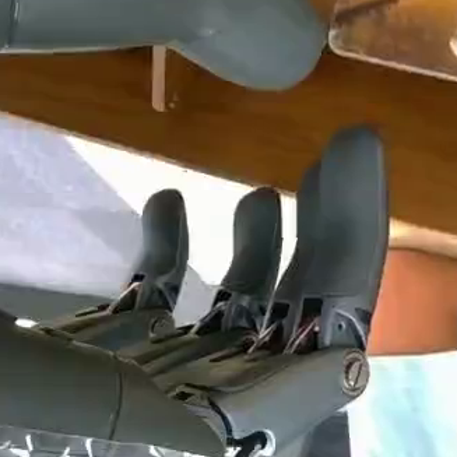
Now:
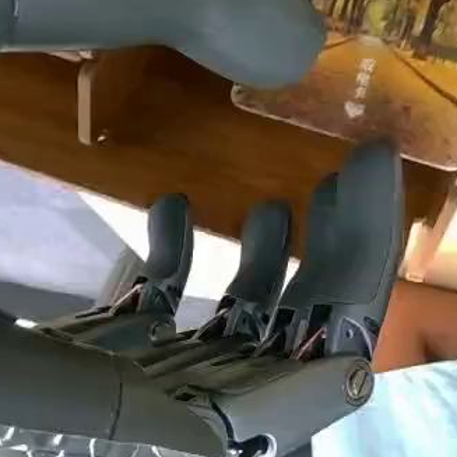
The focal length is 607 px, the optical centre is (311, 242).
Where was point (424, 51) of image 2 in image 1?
out of view
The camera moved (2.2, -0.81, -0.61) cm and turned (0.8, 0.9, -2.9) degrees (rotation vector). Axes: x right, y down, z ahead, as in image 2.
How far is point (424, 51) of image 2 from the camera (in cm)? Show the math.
In image 1: out of view, so can't triangulate
Estimated depth ≈ 13.8 cm
